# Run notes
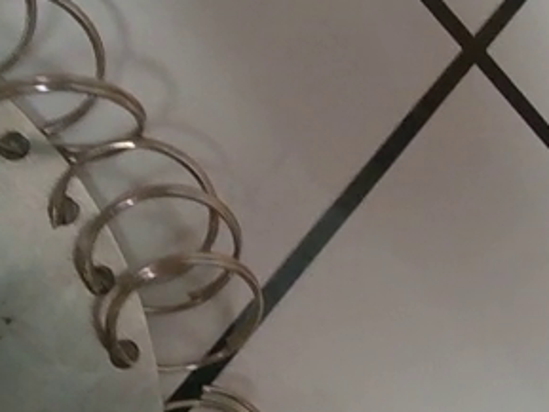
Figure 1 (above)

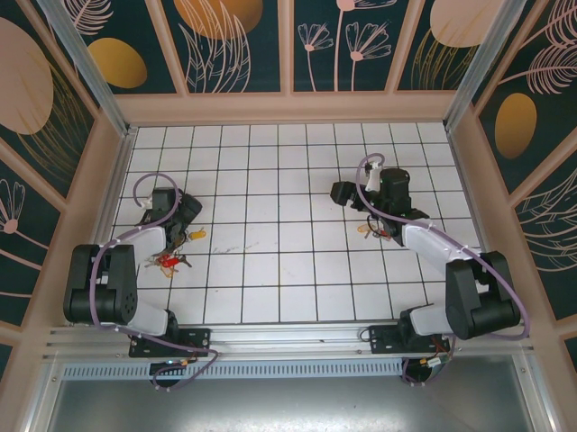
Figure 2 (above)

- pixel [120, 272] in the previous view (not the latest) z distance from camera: 117 millimeters
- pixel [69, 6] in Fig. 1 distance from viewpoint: 120 millimeters
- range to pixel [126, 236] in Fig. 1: 119 millimeters
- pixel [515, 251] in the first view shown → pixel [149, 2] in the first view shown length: 82 millimeters
